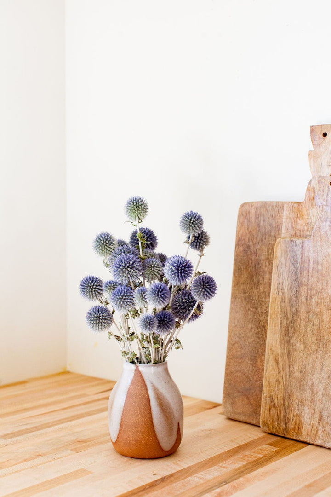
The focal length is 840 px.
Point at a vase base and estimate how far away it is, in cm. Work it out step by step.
Position in the image: (146, 449)
Edge pixels: (116, 451), (179, 446)
Span in the image = √((179 − 116)² + (451 − 446)²) = 63 px
Real span ≈ 9.2 cm
Depth = focal length × real span ÷ span in the image = 840 × 9.2 ÷ 63 = 122.7 cm
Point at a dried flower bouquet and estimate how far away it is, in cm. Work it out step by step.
Position in the image: (148, 287)
Edge pixels: (130, 361), (187, 211)
Span in the image = √((187 − 130)² + (361 − 211)²) = 160 px
Real span ≈ 23.8 cm
Depth = focal length × real span ÷ span in the image = 840 × 23.8 ÷ 160 = 125.0 cm
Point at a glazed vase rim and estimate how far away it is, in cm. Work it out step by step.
Position in the image: (144, 365)
Edge pixels: (123, 365), (167, 364)
Span in the image = √((167 − 123)² + (365 − 364)²) = 44 px
Real span ≈ 6.6 cm
Depth = focal length × real span ÷ span in the image = 840 × 6.6 ÷ 44 = 126.0 cm
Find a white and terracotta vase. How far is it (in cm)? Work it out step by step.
Position in the image: (145, 412)
Edge pixels: (145, 365), (145, 458)
Span in the image = 458 − 365 = 93 px
Real span ≈ 13.7 cm
Depth = focal length × real span ÷ span in the image = 840 × 13.7 ÷ 93 = 123.7 cm
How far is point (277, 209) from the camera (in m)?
1.348
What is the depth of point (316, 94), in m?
1.354
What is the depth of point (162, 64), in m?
1.542
